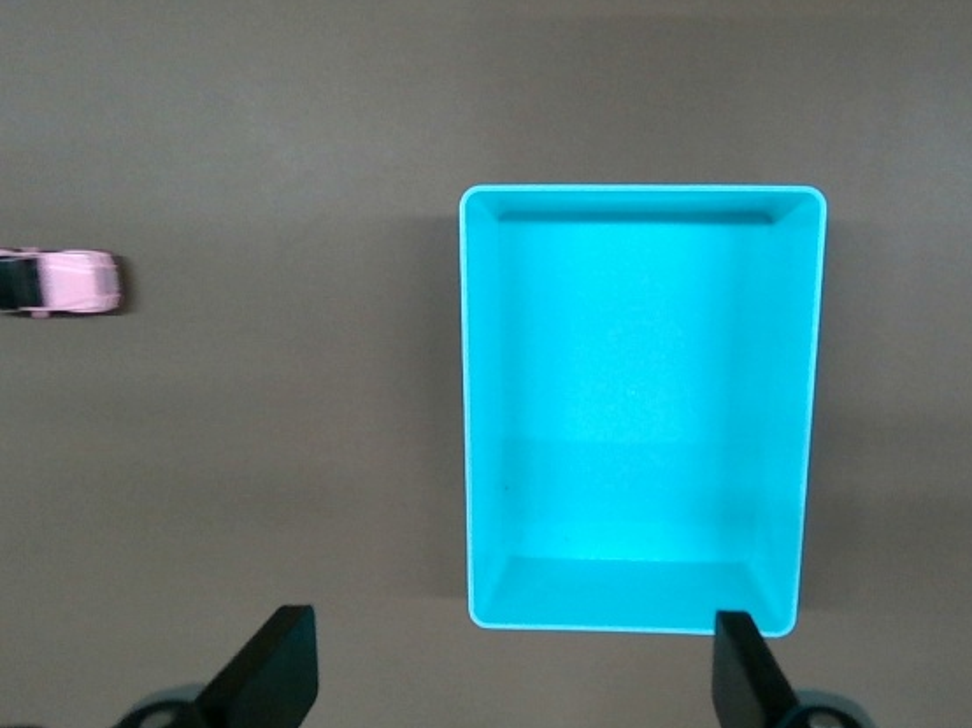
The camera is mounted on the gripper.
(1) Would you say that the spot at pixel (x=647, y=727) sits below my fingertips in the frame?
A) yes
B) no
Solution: A
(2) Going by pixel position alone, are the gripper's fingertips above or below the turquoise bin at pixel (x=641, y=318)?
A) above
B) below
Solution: B
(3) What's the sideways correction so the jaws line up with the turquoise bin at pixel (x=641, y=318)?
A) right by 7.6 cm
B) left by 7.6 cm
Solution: A
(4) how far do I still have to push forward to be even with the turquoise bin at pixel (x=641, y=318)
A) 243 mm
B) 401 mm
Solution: B
